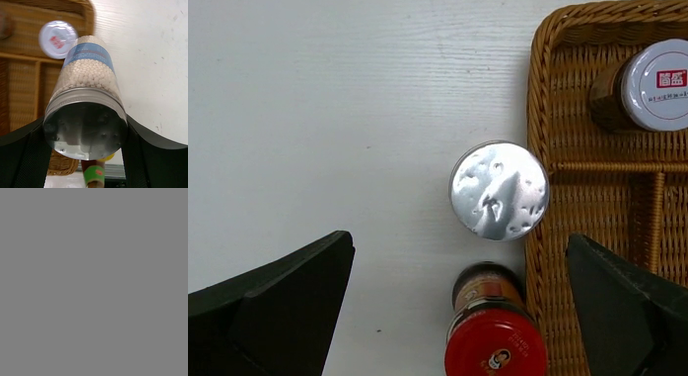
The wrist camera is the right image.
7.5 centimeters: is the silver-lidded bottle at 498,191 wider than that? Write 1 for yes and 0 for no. 0
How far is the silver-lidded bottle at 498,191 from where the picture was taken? Somewhere near 8.6 inches.
